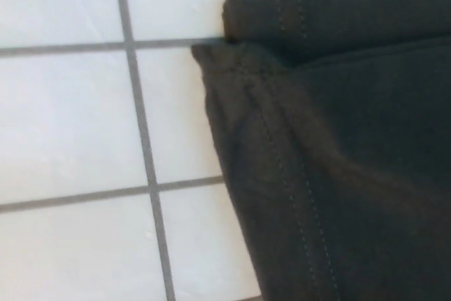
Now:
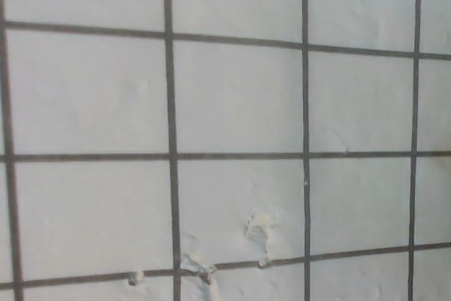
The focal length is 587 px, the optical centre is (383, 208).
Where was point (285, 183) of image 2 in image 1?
out of view
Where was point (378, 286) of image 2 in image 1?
out of view
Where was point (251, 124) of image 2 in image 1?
out of view
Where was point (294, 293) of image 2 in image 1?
out of view
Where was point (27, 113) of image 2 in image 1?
out of view
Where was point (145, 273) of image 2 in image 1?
out of view
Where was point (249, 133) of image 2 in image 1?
out of view
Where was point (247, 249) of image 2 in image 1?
out of view
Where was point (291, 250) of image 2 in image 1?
out of view
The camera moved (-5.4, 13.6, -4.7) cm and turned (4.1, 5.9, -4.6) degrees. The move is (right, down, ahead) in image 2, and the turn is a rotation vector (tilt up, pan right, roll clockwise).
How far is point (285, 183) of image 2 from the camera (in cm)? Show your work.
In image 1: out of view, so can't triangulate
Depth by eye ~ 21.9 cm
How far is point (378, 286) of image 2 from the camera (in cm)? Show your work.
In image 1: out of view, so can't triangulate
Depth by eye ~ 24.6 cm
